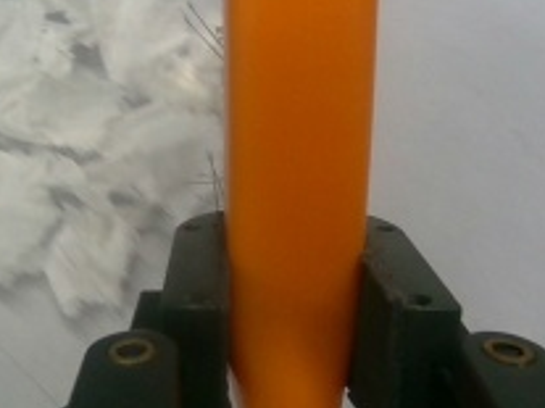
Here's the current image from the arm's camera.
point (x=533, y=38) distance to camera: 24 cm
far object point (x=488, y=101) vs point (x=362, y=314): point (x=488, y=101)
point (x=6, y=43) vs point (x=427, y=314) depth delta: 19 cm
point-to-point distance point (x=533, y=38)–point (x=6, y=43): 23 cm
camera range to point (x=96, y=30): 26 cm
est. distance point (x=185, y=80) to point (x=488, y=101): 12 cm
